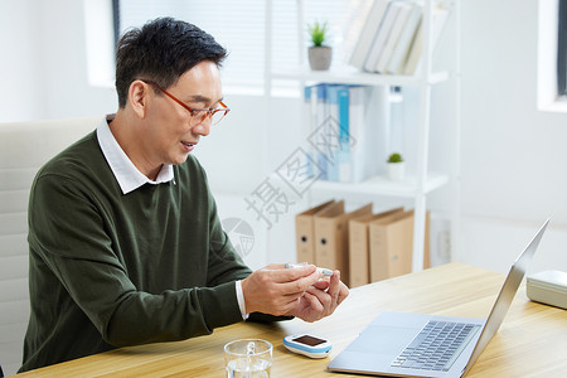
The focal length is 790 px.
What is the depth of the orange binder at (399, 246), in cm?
289.5
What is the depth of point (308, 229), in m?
3.029
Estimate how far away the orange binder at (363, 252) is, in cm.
293.8
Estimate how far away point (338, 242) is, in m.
3.000
